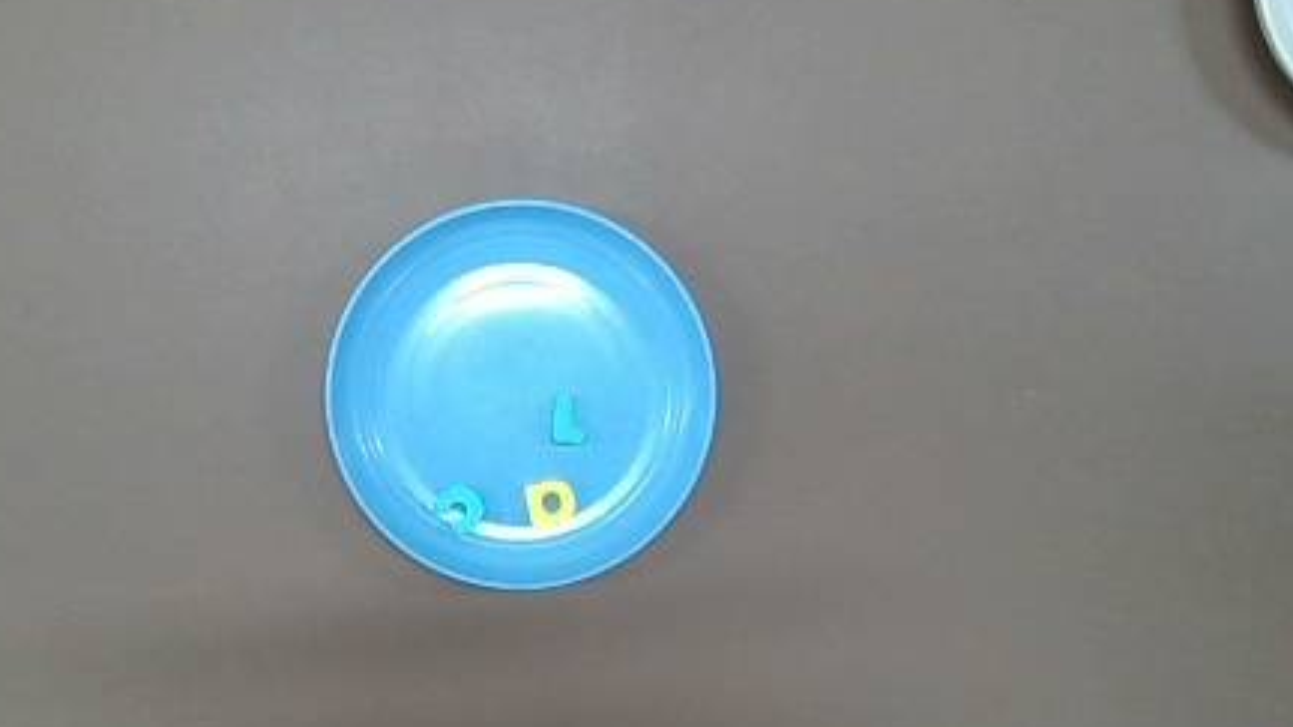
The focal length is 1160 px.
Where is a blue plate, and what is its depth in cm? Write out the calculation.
Pixel: (522, 375)
Edge pixels: (327, 394), (713, 394)
Size in the image = 713 - 327 = 386 px
Actual size ≈ 19.5 cm
Depth = focal length · actual size / size in the image = 1160 · 19.5 / 386 = 58.6 cm
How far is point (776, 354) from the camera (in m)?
0.61
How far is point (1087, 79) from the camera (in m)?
0.60
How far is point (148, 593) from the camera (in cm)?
60.8
